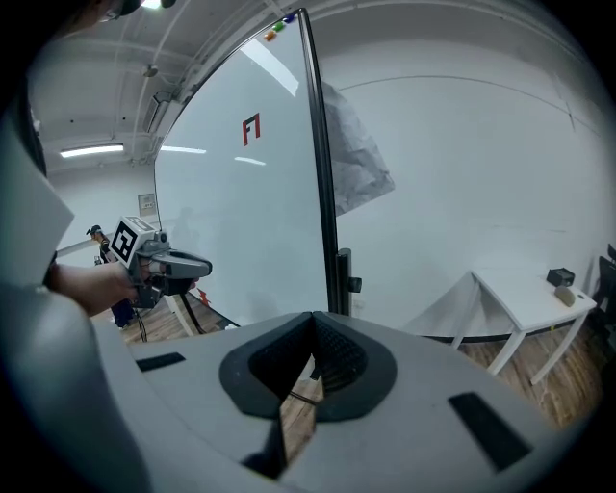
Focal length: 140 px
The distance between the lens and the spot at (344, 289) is 22.4 cm.
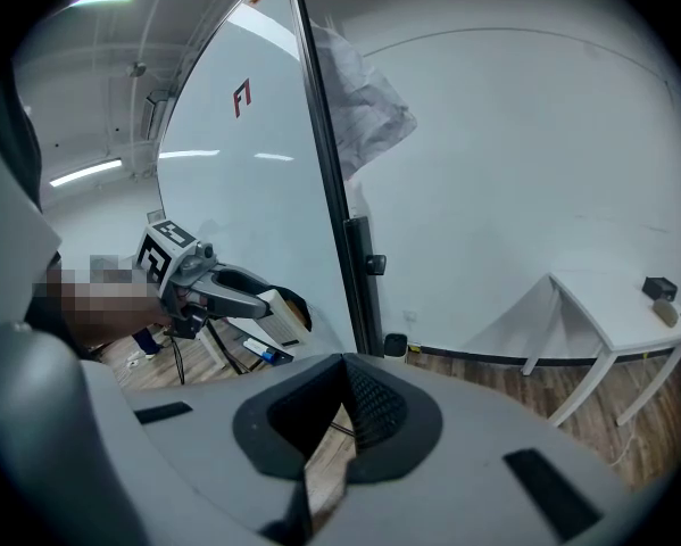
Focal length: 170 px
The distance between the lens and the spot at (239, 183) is 26.7 cm.
